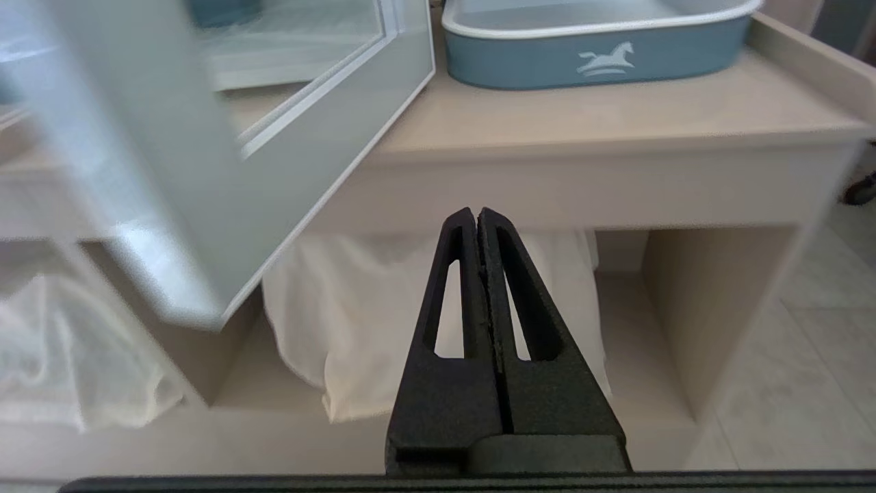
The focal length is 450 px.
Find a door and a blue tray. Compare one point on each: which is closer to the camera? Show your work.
Door: pixel (206, 178), depth ≈ 20.6 cm
Blue tray: pixel (596, 42), depth ≈ 44.4 cm
Compare the depths: 20.6 < 44.4
Closer: door
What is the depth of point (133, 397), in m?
0.797
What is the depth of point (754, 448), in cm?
102.5
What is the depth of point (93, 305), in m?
0.769
